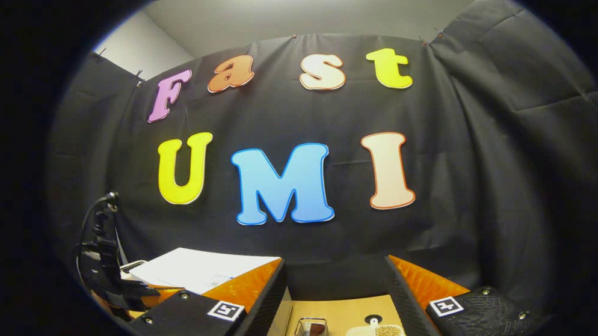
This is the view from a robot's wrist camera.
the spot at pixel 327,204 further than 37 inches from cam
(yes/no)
no
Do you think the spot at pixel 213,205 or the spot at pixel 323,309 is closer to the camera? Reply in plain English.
The spot at pixel 323,309 is nearer.
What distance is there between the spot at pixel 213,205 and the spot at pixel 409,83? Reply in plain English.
Just about 39.3 inches.
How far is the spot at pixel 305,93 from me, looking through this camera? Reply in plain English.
Depth: 28.4 inches.
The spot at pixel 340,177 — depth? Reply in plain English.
Maybe 26.3 inches.
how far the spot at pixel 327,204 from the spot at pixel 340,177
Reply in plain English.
Around 4.8 inches, point to point.
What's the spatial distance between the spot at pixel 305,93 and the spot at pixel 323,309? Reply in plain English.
36.3 inches
